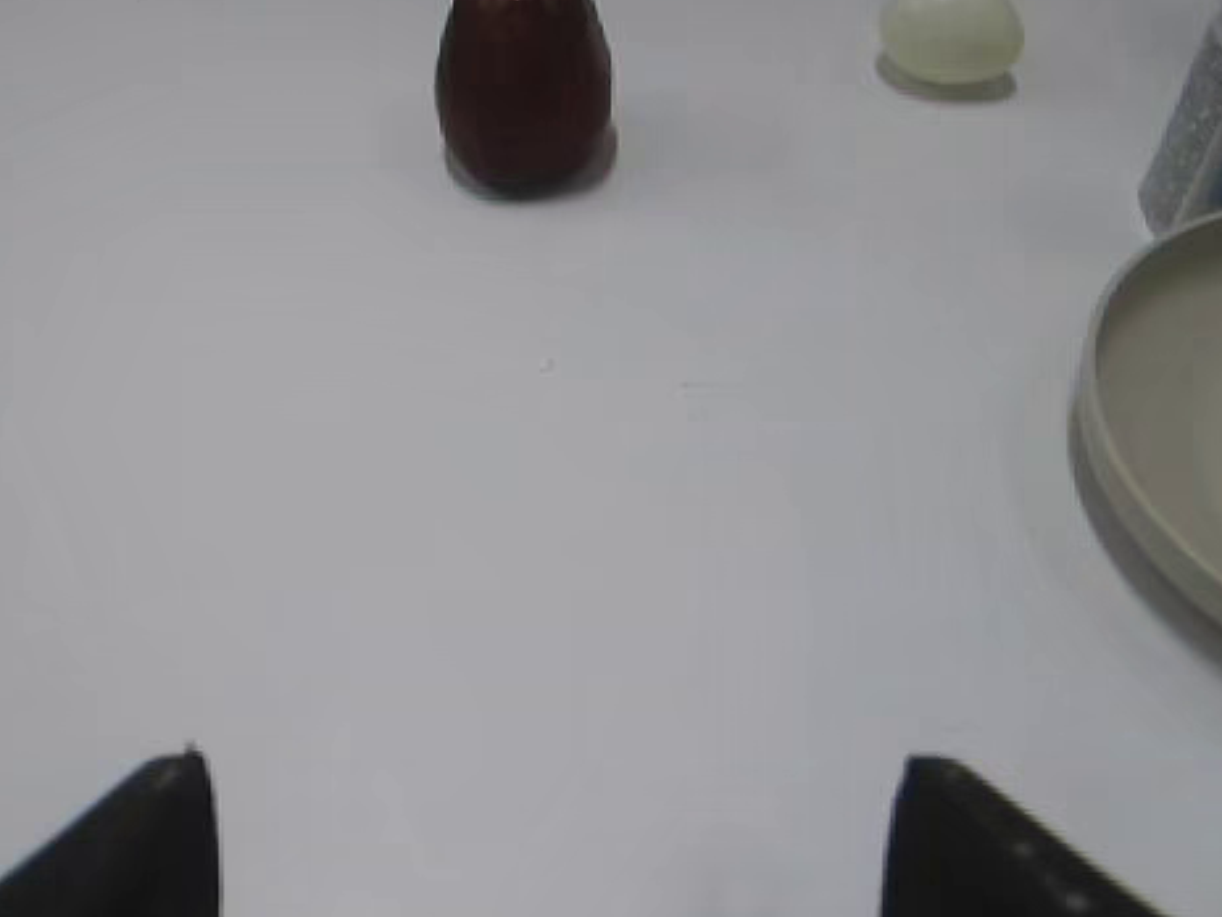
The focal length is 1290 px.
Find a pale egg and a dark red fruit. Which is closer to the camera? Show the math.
Pale egg: at (954, 27), depth ≈ 53.7 cm
Dark red fruit: at (528, 72), depth ≈ 47.9 cm
Depths: 47.9 < 53.7
Closer: dark red fruit
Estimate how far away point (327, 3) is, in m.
0.605
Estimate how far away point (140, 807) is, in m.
0.105
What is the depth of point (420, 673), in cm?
37.2
